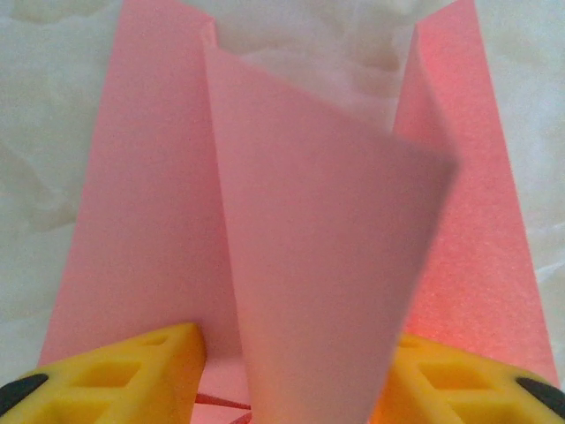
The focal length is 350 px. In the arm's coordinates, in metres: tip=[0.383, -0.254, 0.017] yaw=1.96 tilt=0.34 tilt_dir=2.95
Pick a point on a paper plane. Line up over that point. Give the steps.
Paper plane: pixel (131, 221)
Where the gripper would land: (279, 341)
Error right in the picture ≈ -0.036 m
Error up in the picture ≈ 0.033 m
Picture right, in the arm's axes = (cos(yaw), sin(yaw)) = (cos(1.96), sin(1.96)) = (-0.379, 0.925)
Picture up, in the arm's axes = (-sin(yaw), cos(yaw)) = (-0.925, -0.379)
Move = error right × picture right + error up × picture up = -0.036 × (-0.379, 0.925) + 0.033 × (-0.925, -0.379) = (-0.017, -0.046) m
Goal = tip + move = (0.383, -0.254) + (-0.017, -0.046) = (0.366, -0.300) m
Length of the move = √((-0.017)² + (-0.046)²) = 0.049 m
Already lined up (within 0.02 m)? 0.049 ≥ 0.02, so no
